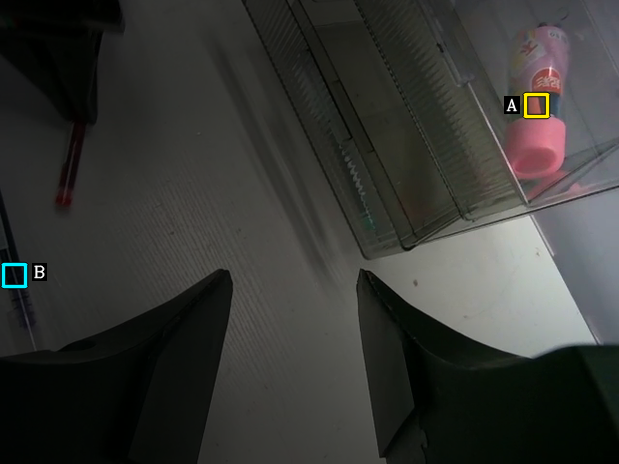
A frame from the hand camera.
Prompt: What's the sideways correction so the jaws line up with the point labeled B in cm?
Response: Left: 18.6 centimetres

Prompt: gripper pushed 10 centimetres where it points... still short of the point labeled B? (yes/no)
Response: No

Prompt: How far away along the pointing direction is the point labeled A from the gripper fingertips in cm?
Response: 18.2 centimetres

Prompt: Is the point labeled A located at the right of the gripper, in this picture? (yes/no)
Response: Yes

